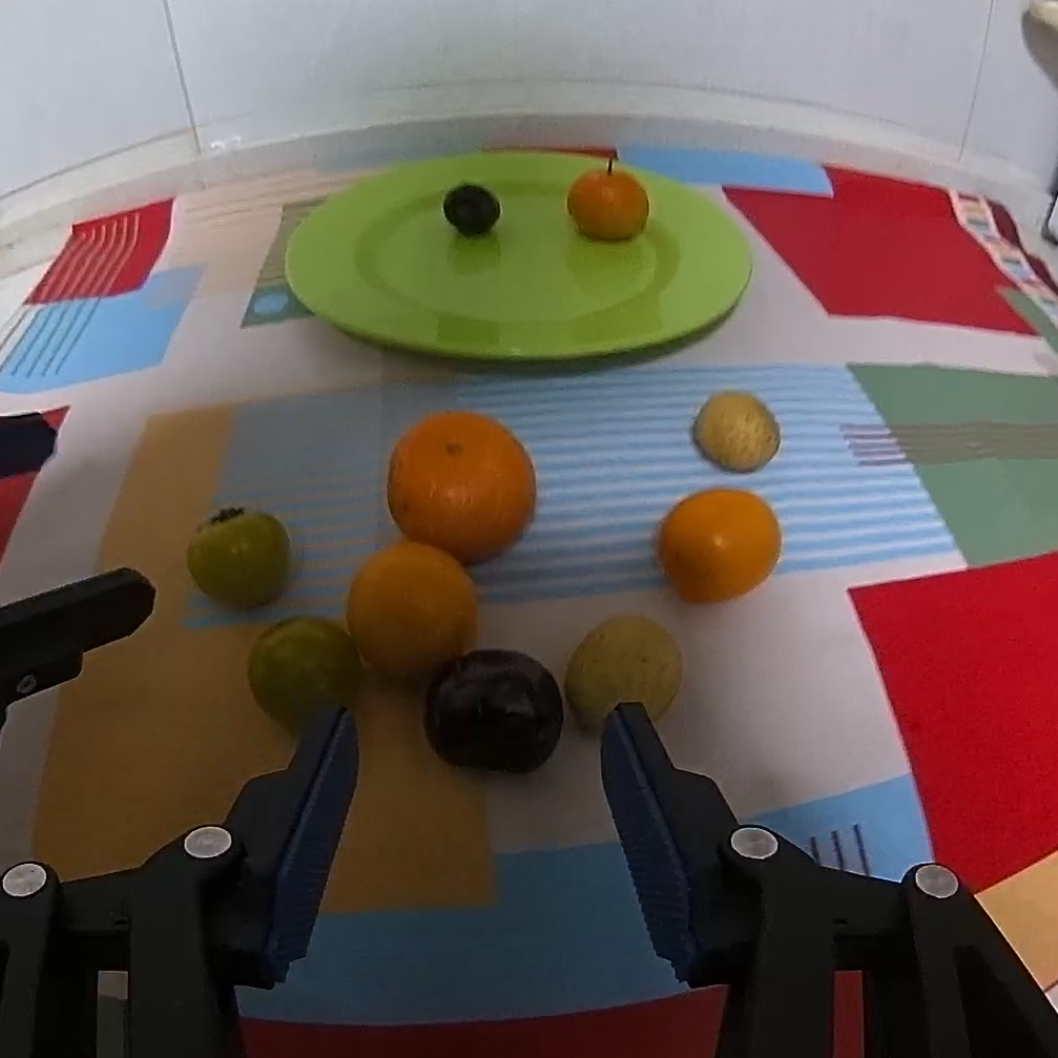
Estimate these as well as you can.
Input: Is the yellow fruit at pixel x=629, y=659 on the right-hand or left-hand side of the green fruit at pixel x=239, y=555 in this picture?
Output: right
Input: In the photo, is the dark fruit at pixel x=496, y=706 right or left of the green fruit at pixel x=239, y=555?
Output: right
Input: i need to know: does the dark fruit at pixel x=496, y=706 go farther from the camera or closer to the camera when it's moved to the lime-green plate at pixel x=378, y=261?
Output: farther
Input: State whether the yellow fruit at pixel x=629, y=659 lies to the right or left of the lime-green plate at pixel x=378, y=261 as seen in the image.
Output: right
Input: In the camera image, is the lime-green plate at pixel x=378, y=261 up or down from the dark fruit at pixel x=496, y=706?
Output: up
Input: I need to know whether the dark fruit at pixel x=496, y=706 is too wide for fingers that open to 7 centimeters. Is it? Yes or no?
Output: no
